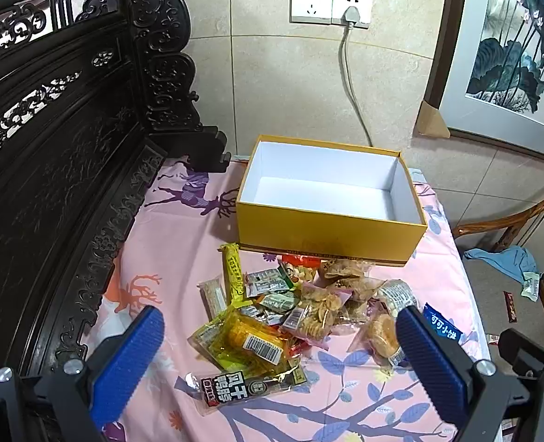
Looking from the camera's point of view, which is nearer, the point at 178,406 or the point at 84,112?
the point at 178,406

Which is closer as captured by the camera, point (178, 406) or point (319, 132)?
point (178, 406)

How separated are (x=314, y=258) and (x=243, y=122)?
0.399 metres

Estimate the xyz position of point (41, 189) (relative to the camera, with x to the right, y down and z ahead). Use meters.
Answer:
(-0.323, -0.045, 0.302)

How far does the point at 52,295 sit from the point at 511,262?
130.3cm

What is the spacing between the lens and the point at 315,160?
0.635 metres

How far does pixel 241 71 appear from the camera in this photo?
599 millimetres

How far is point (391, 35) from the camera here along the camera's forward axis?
502mm

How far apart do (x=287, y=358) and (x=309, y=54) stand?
0.601 m

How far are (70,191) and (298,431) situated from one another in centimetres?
49.7

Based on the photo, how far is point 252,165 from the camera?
0.563 meters

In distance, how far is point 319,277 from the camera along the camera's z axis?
0.489 meters

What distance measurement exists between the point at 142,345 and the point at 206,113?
68.2 cm

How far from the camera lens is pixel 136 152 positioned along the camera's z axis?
23.22 inches

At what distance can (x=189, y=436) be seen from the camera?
302 mm

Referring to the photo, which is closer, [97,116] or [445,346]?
[445,346]

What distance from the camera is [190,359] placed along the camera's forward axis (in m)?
0.391

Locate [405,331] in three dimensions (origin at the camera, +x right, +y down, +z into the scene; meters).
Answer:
(0.054, 0.045, 0.101)

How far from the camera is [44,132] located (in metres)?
0.292

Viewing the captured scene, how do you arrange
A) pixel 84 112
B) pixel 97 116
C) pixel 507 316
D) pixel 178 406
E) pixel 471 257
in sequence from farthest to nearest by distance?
pixel 471 257, pixel 507 316, pixel 97 116, pixel 84 112, pixel 178 406

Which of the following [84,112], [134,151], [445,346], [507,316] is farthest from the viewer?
[507,316]

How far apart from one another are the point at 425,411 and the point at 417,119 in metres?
0.666

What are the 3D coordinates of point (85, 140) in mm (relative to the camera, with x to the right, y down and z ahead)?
(-319, -139, 400)
